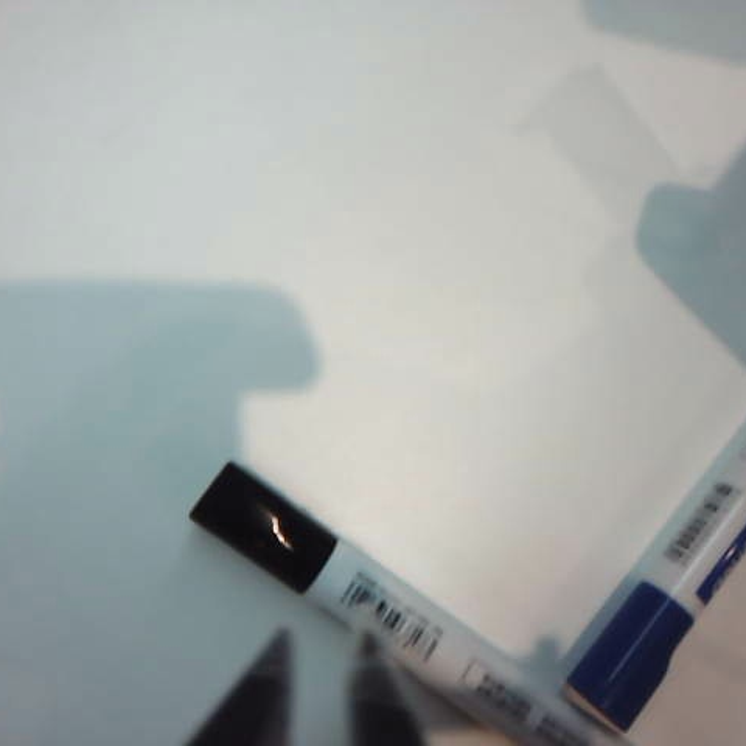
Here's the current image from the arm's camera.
### After a 6 cm push forward along its pointing axis, is the end effector still shy of the blue marker at 623,664?
A: No
B: Yes
A

### Determine whether the gripper is lined up with the black cap at 237,508 to a tolerance of 2.3 cm.
A: No
B: Yes
A

### Horizontal alignment with the blue marker at 623,664 requires moving which way, left or right?
A: left
B: right
B

### The black cap at 237,508 — how far ahead of the fingertips along the approach axis?
A: 5.7 cm
B: 2.6 cm
C: 1.2 cm
A

